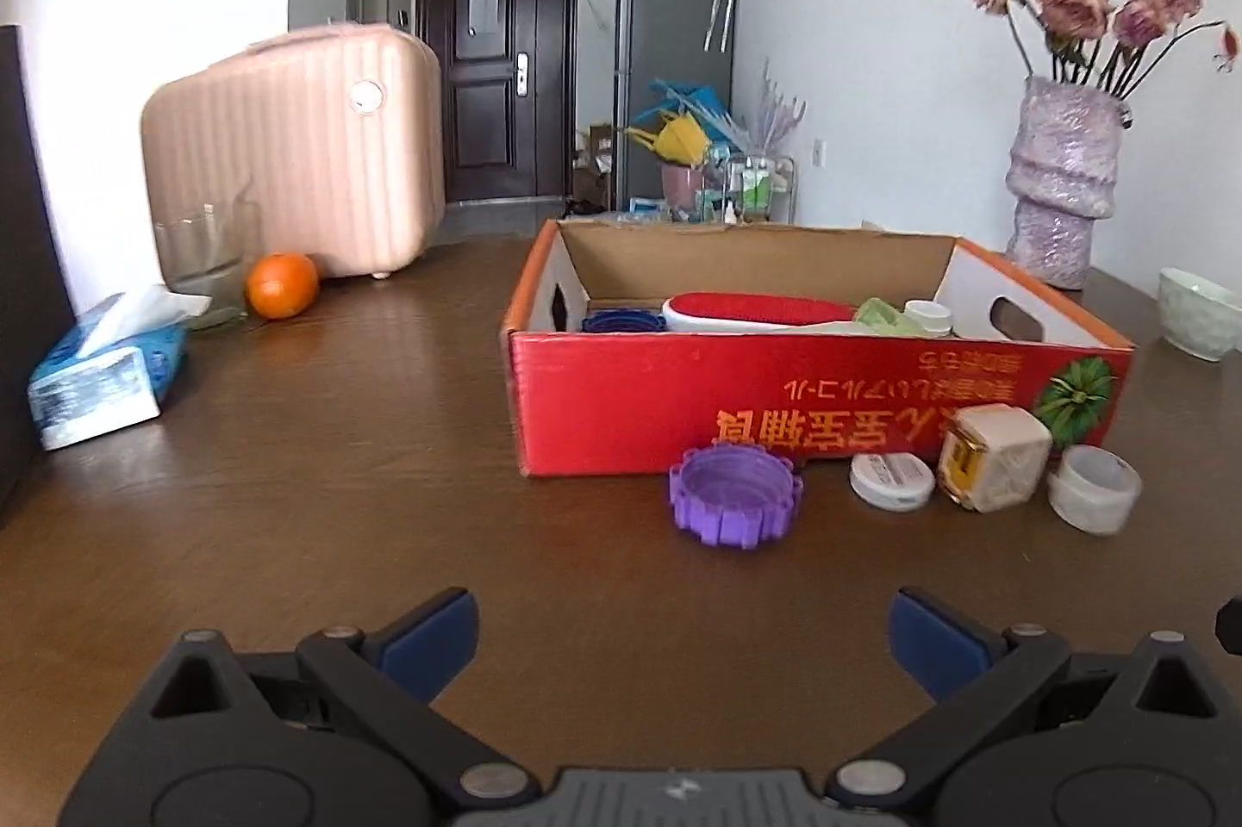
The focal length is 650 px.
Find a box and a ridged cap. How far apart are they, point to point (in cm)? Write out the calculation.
Box: at (820, 411), depth ~ 28.8 cm
Ridged cap: at (735, 494), depth ~ 26.2 cm
Offset in the image plane ~ 5.4 cm
Depth offset = 28.8 - 26.2 = 2.6 cm
Straight-line distance = sqrt(offset in the image plane**2 + depth offset**2) = sqrt(5.4**2 + 2.6**2) = 6.0 cm
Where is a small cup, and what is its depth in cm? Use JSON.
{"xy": [1097, 488], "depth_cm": 26.1}
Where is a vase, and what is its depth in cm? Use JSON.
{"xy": [1065, 195], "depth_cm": 58.7}
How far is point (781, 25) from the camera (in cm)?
206.5
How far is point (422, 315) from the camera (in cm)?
46.9
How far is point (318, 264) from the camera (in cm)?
51.8
